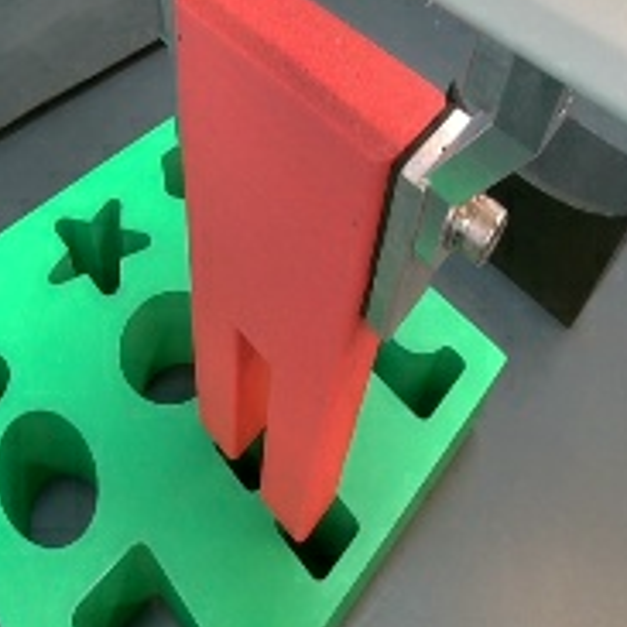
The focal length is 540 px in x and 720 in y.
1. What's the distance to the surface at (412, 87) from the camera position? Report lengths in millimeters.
114 millimeters
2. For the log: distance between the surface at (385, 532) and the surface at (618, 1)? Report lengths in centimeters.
19.0 centimeters
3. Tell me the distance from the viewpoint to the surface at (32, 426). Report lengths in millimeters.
240 millimeters
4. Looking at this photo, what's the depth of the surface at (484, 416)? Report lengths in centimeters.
32.1 centimeters
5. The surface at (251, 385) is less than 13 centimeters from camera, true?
no
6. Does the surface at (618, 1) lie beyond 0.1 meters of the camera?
no
